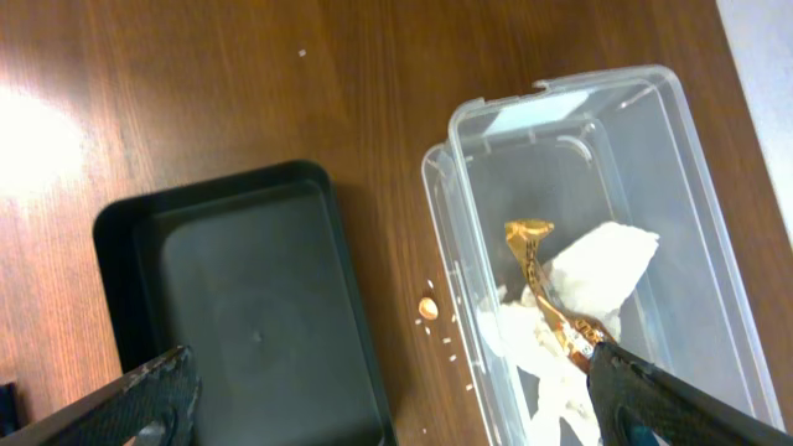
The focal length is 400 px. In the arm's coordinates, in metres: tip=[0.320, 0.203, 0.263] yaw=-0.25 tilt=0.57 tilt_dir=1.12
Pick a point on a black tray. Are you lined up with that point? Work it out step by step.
Black tray: pixel (227, 268)
Spot straight below the gripper: (358, 293)
Gap right in the image ≈ -0.115 m
Gap up in the image ≈ 0.020 m
Image right, in the arm's axes = (cos(yaw), sin(yaw)) = (cos(-0.25), sin(-0.25)) = (0.969, -0.247)
Image up, in the arm's axes = (-sin(yaw), cos(yaw)) = (0.247, 0.969)
Move = gap right × image right + gap up × image up = -0.115 × (0.969, -0.247) + 0.020 × (0.247, 0.969) = (-0.106, 0.048) m
Goal = tip + move = (0.320, 0.203) + (-0.106, 0.048) = (0.214, 0.251) m
Length of the move = √((-0.106)² + 0.048²) = 0.116 m
Lined up (within 0.02 m)? 0.116 ≥ 0.02, so no
